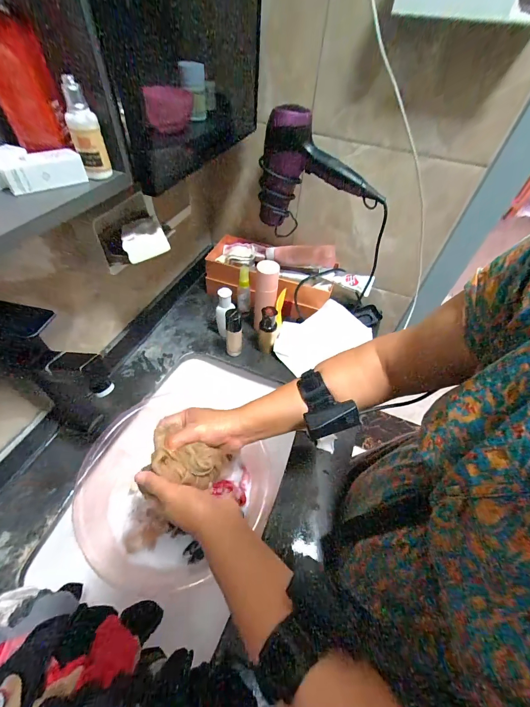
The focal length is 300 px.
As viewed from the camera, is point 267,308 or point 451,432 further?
point 267,308

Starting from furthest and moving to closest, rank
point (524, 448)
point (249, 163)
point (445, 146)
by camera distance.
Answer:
point (249, 163), point (445, 146), point (524, 448)

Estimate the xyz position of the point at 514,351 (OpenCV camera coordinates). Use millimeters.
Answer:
(193, -2, 230)

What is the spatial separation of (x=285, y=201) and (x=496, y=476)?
0.580 meters

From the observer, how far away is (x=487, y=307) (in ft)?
0.851

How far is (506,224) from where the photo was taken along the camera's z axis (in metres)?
0.596

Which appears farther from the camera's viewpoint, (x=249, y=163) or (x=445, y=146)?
(x=249, y=163)

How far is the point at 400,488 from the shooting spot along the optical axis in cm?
32.0

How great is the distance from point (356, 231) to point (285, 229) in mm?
160

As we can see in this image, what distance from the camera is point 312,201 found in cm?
62.0

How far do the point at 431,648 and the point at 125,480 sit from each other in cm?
49.4

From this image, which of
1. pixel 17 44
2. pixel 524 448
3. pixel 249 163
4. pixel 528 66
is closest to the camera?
pixel 524 448

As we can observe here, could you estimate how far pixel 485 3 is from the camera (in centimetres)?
46.3

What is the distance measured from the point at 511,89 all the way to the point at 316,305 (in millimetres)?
461

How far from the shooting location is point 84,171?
32.5 cm

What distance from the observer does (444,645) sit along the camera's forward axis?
217 millimetres

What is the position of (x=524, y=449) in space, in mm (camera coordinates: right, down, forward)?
(178, 66, 204)

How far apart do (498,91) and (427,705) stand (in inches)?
28.96

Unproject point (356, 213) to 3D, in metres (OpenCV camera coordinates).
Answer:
(0.199, -0.303, 0.642)

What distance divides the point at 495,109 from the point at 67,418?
0.877m

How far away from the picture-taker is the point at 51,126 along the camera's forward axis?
30.9cm

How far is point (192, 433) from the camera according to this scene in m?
0.406
